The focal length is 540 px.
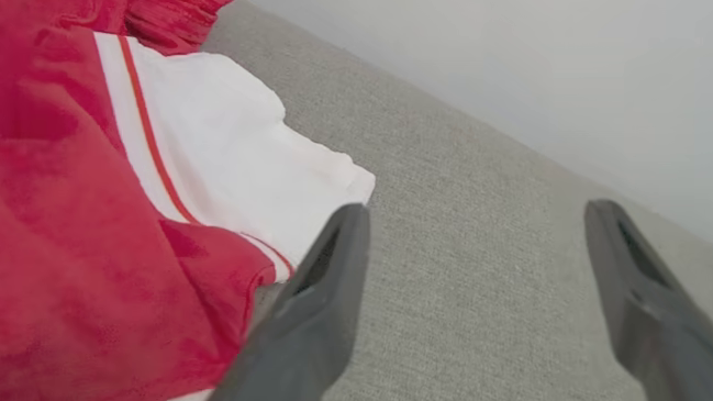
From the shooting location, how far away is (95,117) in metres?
0.253

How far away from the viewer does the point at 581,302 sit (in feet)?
1.035

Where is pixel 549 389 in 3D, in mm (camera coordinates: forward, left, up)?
(266, -94, -94)

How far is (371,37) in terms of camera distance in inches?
21.99

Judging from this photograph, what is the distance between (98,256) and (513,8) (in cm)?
44.1

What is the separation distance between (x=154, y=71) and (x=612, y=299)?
265 mm

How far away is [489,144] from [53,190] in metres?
0.284

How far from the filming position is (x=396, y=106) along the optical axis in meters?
0.392

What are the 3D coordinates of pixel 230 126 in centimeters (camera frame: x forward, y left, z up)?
(30.0, 6.4, 3.9)

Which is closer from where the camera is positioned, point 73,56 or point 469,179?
point 73,56

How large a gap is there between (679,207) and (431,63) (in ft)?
1.220

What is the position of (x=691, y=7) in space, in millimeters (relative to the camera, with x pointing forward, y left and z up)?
(473, -331, 192)

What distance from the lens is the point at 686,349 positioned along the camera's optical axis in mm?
65

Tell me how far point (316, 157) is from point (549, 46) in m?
0.331

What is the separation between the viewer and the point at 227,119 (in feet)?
0.995

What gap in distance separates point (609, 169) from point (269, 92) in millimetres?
454

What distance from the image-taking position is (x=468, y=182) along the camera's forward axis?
0.359 metres

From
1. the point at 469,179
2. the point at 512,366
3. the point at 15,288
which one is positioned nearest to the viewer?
the point at 15,288

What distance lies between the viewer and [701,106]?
21.25 inches

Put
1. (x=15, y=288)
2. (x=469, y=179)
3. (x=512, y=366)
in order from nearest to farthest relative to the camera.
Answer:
1. (x=15, y=288)
2. (x=512, y=366)
3. (x=469, y=179)

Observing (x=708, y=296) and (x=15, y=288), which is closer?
(x=15, y=288)

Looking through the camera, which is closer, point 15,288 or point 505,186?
point 15,288

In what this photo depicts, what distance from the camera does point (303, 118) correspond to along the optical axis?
34.3cm
